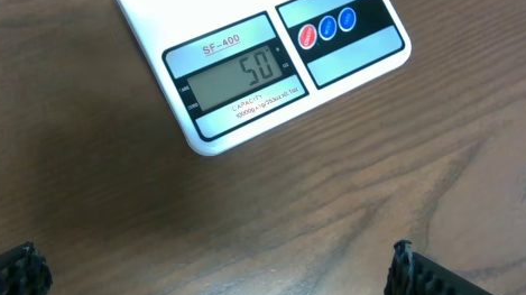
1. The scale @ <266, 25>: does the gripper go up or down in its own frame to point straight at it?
up
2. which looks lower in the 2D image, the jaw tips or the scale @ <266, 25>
the jaw tips
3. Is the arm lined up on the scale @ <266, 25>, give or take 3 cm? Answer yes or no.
no
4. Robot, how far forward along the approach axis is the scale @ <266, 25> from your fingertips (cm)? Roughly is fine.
15
